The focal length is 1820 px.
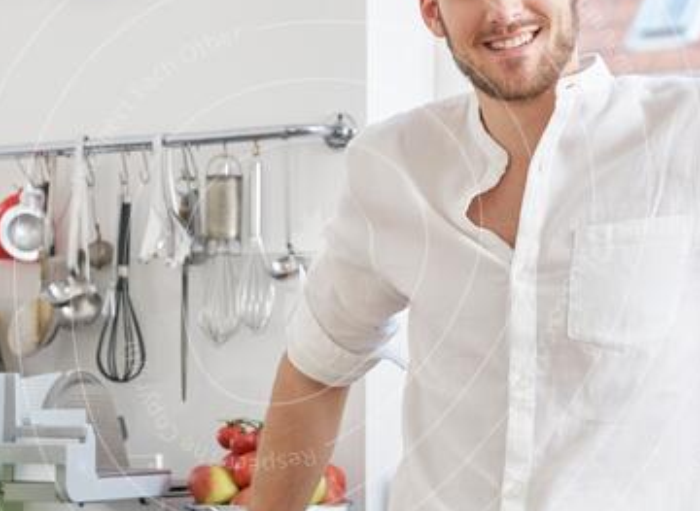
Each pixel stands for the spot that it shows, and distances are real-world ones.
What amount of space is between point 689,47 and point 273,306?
1.53ft

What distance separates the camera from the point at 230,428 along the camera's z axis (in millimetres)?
1716

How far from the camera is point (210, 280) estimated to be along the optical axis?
1.82 metres

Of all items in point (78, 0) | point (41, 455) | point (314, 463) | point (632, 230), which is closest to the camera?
point (632, 230)

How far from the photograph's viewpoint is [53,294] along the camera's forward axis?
1859 millimetres

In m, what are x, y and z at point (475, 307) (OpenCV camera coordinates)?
(0.07, 0.03, 1.05)

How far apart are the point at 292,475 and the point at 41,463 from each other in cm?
49

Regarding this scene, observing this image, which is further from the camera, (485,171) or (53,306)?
(53,306)

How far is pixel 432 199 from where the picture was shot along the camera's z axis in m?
1.10

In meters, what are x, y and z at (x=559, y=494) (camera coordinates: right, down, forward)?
(0.12, 0.13, 1.01)

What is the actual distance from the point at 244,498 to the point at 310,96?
0.40m

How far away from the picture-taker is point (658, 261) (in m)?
1.01

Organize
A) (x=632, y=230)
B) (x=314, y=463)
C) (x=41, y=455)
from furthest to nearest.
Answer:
(x=41, y=455) > (x=314, y=463) > (x=632, y=230)

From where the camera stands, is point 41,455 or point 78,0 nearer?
point 41,455

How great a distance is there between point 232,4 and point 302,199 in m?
0.21

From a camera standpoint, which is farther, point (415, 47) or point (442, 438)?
point (415, 47)

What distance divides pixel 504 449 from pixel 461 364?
0.18 feet

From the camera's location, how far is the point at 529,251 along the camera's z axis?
3.42ft

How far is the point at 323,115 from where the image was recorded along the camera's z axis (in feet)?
5.80

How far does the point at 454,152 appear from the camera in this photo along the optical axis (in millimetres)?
1109

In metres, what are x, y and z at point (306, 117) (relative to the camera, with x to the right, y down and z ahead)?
(-0.04, -0.13, 1.78)

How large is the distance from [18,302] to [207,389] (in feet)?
0.78

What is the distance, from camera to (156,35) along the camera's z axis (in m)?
1.86
